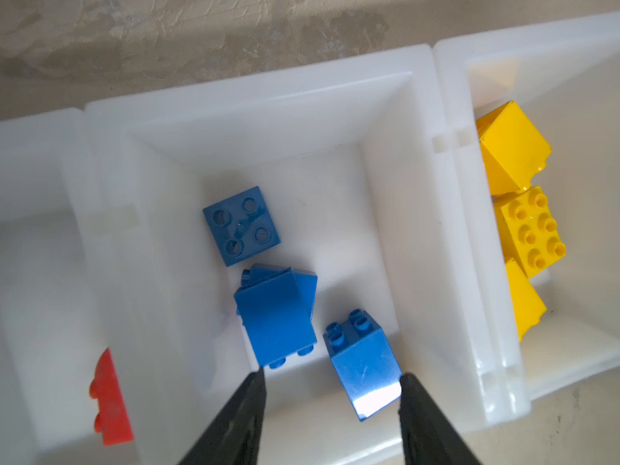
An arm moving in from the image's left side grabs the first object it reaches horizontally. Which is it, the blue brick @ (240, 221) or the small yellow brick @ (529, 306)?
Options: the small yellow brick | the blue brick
the blue brick
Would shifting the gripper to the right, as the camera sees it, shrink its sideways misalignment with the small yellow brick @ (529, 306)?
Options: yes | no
yes
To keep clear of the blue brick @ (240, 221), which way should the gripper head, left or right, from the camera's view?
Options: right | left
right
